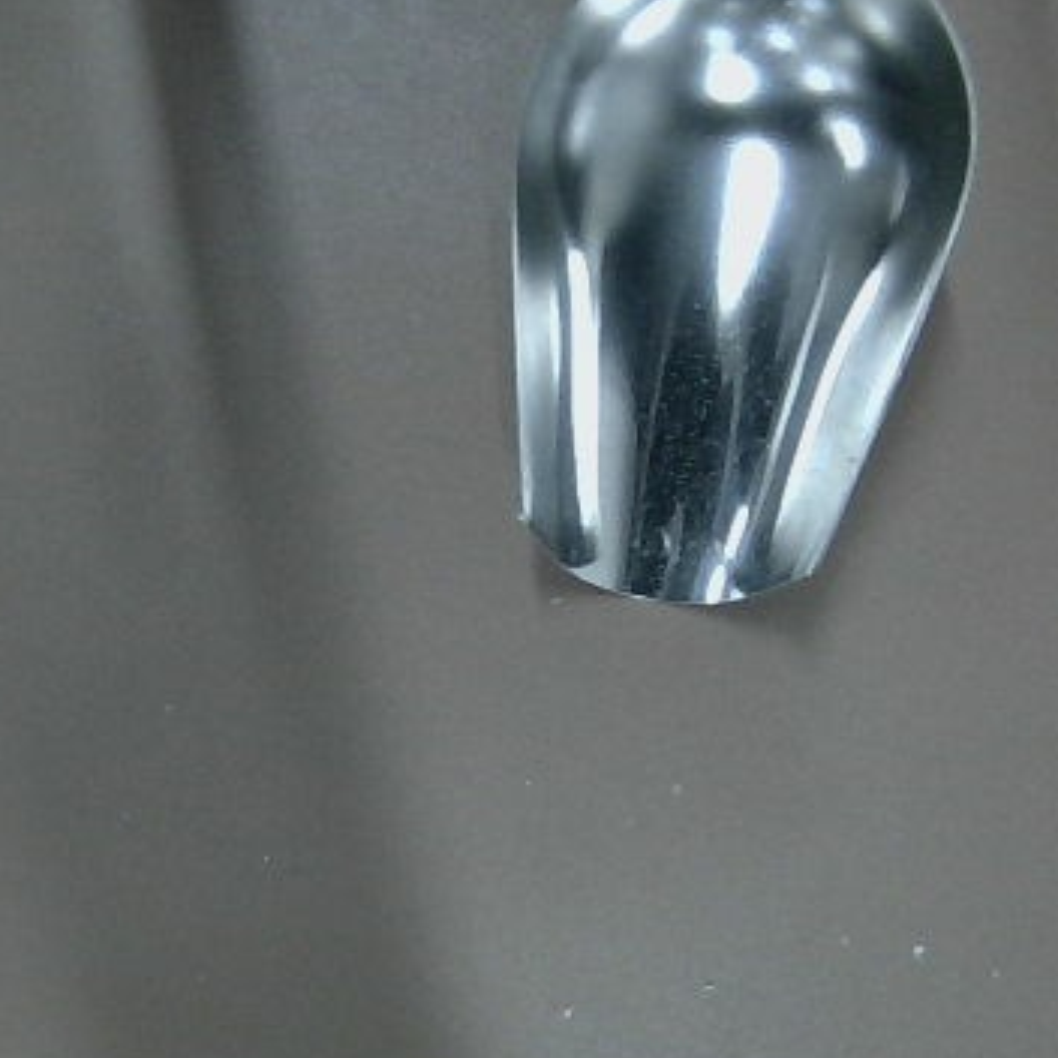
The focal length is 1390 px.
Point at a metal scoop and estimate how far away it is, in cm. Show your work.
Location: (749, 112)
Opposite edges: (517, 177), (921, 323)
Size in pixels = sqrt((921 - 517)^2 + (323 - 177)^2) = 430 px
Actual size: about 9.4 cm
Distance from the camera = focal length * actual size / size in pixels = 1390 * 9.4 / 430 = 30.4 cm
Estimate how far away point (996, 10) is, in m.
0.33
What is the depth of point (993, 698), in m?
0.33
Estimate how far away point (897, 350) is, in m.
0.30
